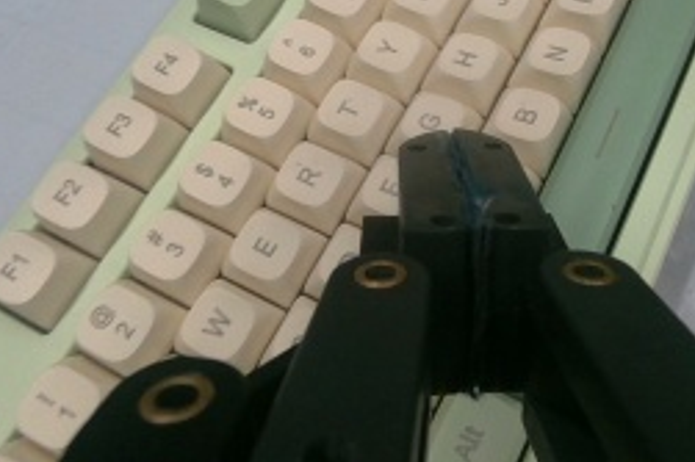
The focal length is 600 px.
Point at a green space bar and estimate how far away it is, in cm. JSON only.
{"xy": [624, 109], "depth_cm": 13.4}
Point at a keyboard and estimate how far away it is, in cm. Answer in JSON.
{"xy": [527, 15], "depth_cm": 14.8}
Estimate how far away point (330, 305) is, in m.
0.07
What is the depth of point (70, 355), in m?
0.13
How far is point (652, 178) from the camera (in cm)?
13.4
